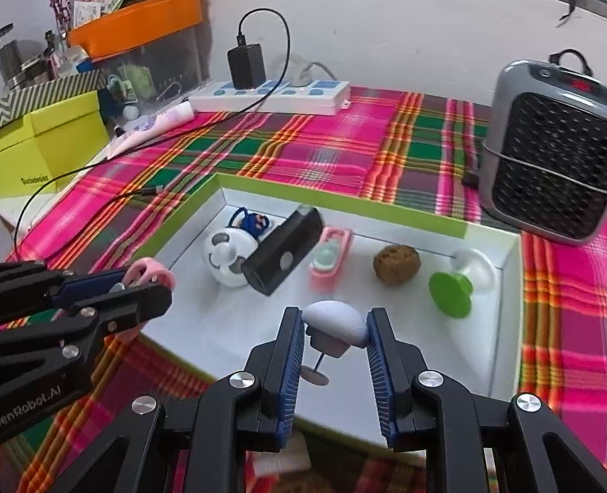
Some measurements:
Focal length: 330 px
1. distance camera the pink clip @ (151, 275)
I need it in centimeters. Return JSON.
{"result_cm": 15}
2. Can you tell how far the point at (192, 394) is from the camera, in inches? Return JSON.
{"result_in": 7}
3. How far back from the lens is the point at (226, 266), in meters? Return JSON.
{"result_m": 0.21}
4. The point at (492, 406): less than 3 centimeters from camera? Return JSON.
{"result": false}
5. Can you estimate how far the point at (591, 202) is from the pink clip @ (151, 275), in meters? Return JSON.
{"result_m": 0.28}
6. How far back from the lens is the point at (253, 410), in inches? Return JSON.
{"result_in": 3}
